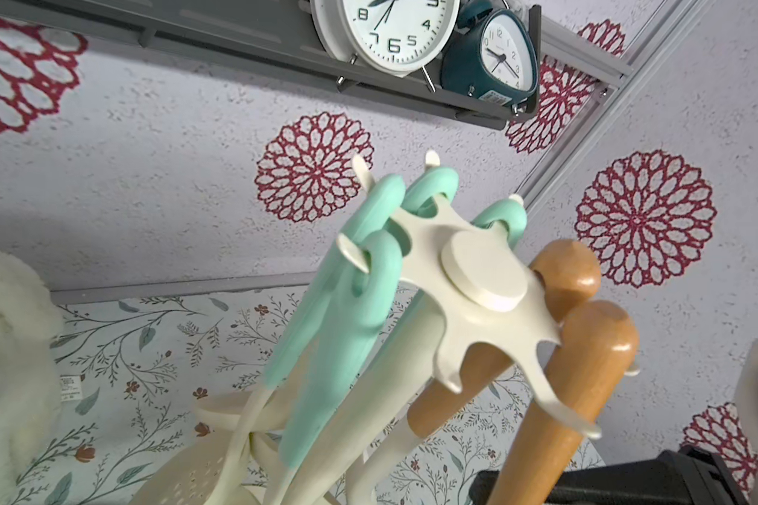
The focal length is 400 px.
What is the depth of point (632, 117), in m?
0.660
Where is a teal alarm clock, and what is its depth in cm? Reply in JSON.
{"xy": [491, 59], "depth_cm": 39.5}
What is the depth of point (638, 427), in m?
0.716
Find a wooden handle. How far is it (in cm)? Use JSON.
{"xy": [567, 267], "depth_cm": 13.0}
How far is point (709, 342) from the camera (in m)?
0.615
